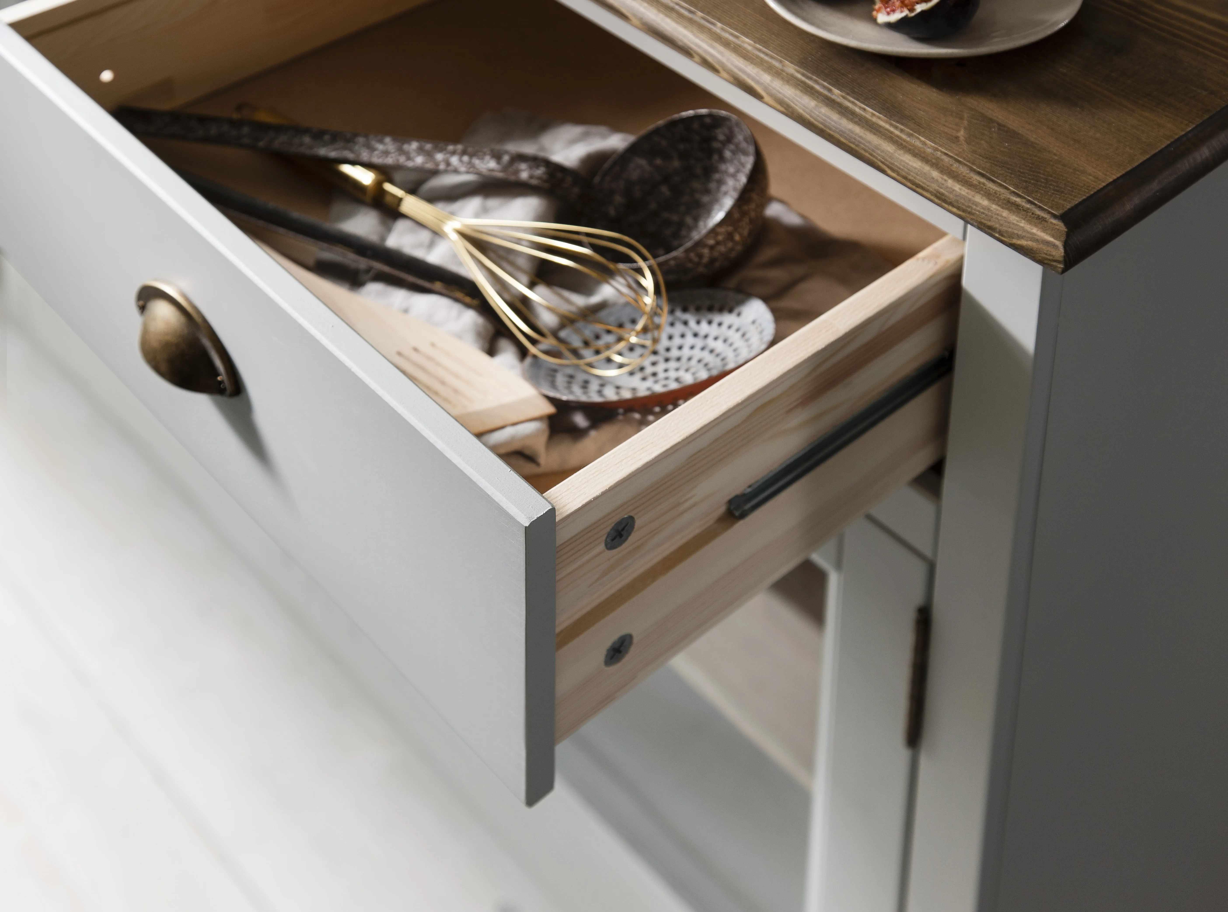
(1) Whats the length of the speckled brown ladle
[cm] Digits only.
Solution: 28.6
(2) How long is it, the ladle handle at pixel (x=361, y=147)? [cm] Digits only.
Solution: 20.8
